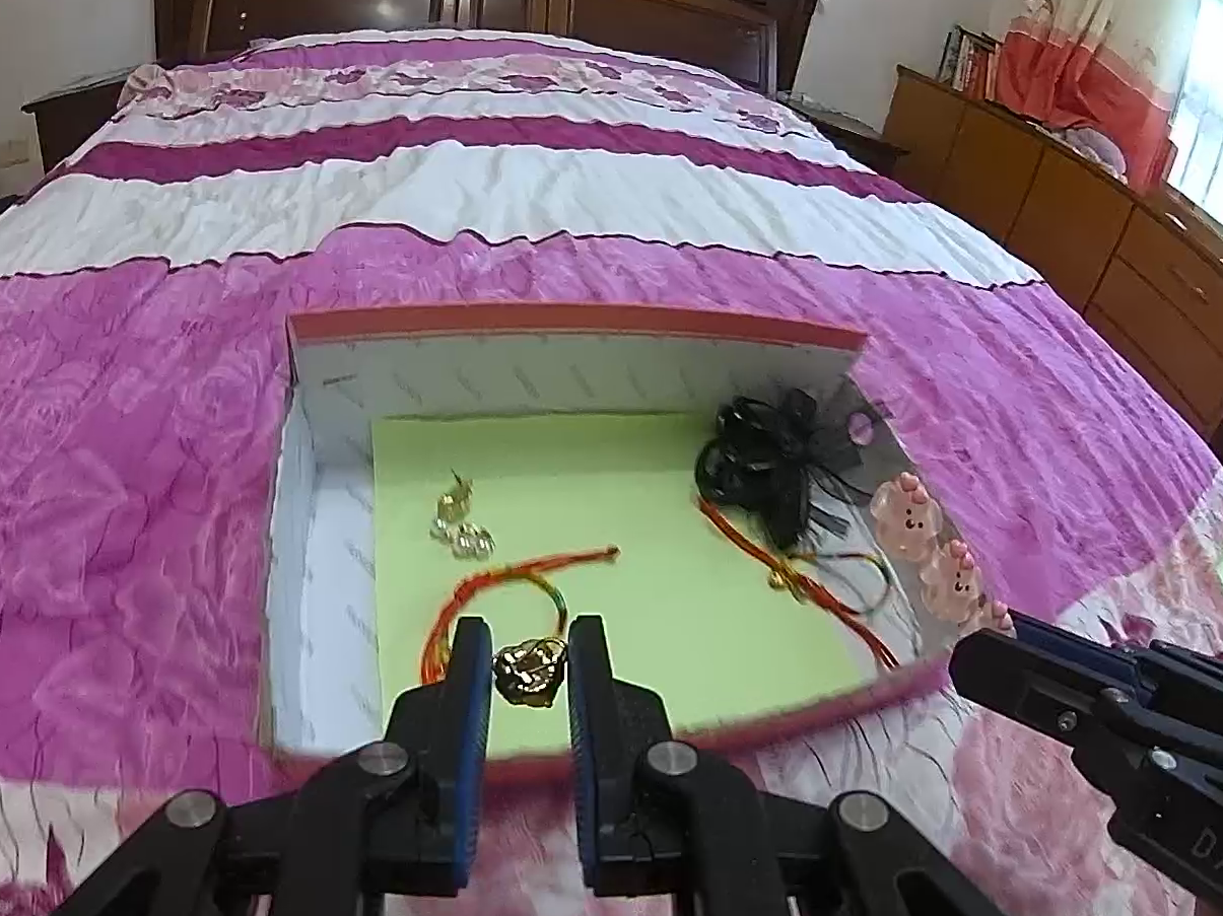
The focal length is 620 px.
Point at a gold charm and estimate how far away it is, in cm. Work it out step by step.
Pixel: (526, 671)
Edges: (529, 640), (529, 706)
Span in pixels = 706 − 640 = 66 px
Actual span ≈ 1.4 cm
Depth = focal length × actual span / span in pixels = 620 × 1.4 / 66 = 13.2 cm
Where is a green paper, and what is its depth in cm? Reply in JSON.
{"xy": [695, 620], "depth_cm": 24.9}
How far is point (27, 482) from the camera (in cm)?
23.3
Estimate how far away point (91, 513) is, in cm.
23.3
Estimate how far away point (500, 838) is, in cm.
18.1
